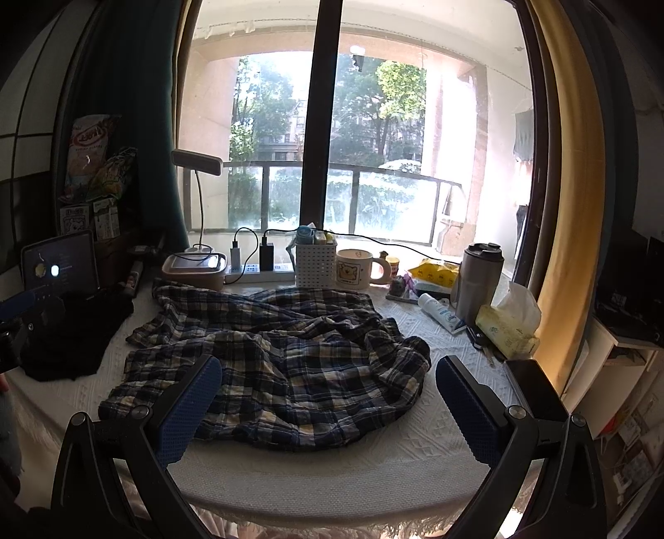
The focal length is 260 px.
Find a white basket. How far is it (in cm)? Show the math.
Position in the image: (314, 261)
Endpoints: (296, 265), (334, 265)
Apparent span = 334 − 296 = 38 px
Real span ≈ 9.0 cm
Distance from the camera = focal length × real span ÷ apparent span = 260 × 9.0 ÷ 38 = 61.6 cm
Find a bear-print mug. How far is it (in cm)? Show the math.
Position in the image: (353, 264)
Endpoints: (336, 269), (390, 269)
Apparent span = 390 − 336 = 54 px
Real span ≈ 13.9 cm
Distance from the camera = focal length × real span ÷ apparent span = 260 × 13.9 ÷ 54 = 66.9 cm
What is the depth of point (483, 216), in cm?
186.0
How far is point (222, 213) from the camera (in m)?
2.133
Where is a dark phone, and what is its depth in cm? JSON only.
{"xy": [529, 380], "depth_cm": 28.5}
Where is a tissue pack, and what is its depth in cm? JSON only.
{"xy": [499, 326], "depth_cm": 37.7}
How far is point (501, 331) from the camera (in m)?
0.368
